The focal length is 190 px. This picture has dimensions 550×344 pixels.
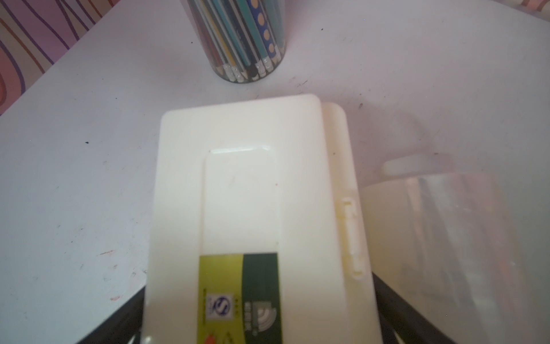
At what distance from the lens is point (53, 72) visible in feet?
0.77

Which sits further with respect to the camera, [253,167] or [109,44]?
[109,44]

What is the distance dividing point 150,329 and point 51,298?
7.10 inches

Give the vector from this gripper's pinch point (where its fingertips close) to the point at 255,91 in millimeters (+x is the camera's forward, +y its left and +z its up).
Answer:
(103, 13, 127)

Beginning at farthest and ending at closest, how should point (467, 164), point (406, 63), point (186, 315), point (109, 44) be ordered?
point (109, 44), point (406, 63), point (467, 164), point (186, 315)

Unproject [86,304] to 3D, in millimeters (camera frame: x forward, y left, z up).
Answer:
(161, 151, -104)

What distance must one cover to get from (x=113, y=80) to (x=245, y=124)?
9.00 inches

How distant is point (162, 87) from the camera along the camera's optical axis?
0.21 meters

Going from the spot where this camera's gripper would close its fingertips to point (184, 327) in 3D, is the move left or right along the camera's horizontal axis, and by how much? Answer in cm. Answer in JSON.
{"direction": "left", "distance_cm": 3.0}

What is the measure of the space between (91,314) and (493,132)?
1.200 feet

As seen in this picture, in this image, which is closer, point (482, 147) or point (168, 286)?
point (168, 286)

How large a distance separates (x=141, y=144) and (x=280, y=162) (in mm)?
176

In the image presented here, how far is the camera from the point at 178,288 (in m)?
0.07

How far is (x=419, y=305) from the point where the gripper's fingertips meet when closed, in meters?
0.08

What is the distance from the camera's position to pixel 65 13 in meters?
0.27

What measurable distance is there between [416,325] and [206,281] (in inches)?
2.93

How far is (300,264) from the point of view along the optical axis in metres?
0.07

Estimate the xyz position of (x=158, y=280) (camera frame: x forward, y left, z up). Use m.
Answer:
(0.073, 0.041, -0.039)

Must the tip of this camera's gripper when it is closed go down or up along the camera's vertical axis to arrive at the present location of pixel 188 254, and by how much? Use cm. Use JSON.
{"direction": "up", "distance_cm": 2.1}

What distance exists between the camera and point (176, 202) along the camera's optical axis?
8.1cm

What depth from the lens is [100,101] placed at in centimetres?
21.6

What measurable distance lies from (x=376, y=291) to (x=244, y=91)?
0.18 meters

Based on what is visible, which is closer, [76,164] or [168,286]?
[168,286]

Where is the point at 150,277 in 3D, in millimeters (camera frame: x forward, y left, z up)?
(74, 44, -38)

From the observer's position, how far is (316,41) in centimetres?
20.7

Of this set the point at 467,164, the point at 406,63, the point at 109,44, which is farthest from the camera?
the point at 109,44

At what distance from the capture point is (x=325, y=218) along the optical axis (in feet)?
0.25
